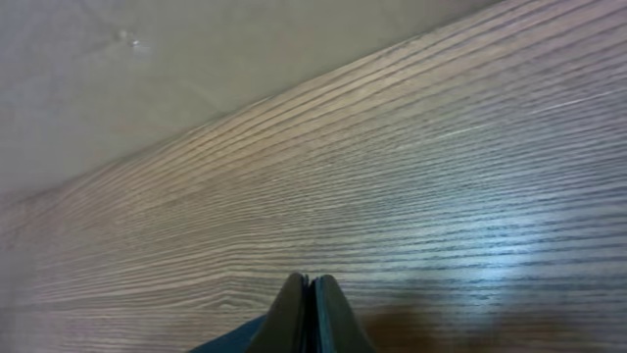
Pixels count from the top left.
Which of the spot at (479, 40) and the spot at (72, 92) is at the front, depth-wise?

The spot at (479, 40)

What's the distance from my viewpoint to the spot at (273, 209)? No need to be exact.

10 inches

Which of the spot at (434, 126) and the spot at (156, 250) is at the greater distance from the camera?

The spot at (156, 250)

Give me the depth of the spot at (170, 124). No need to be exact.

13 inches

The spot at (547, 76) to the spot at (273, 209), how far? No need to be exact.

7 inches

